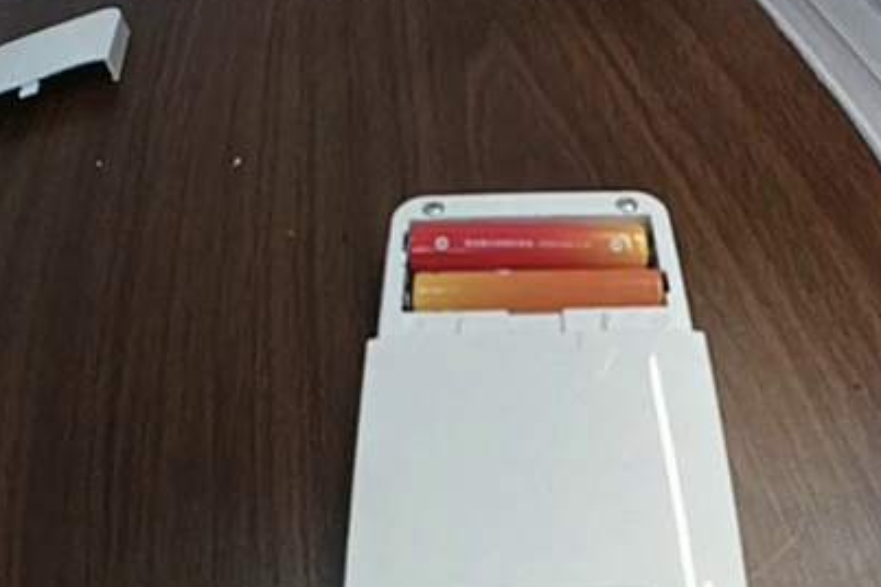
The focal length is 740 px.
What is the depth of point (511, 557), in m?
0.094
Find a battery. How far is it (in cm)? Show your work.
Pixel: (542, 242)
Edges: (410, 246), (647, 243)
Size in pixels = √((647 - 410)² + (246 - 243)²) = 237 px
Physical size ≈ 4.2 cm
Depth = focal length × physical size / size in pixels = 740 × 4.2 / 237 = 13.1 cm
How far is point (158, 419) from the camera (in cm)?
12.8
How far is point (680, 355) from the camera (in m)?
0.110
